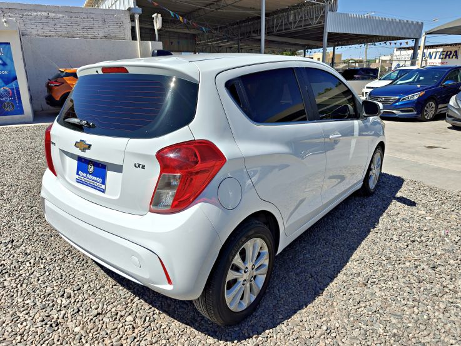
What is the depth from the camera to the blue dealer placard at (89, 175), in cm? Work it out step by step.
Edge pixels: (76, 170), (106, 179)
True span across the view ≈ 17.3 cm
Apparent span = sqrt((106 - 76)^2 + (179 - 170)^2) = 31 px
Focal length ≈ 310 px
Depth = focal length * true span / apparent span = 310 * 17.3 / 31 = 173.0 cm
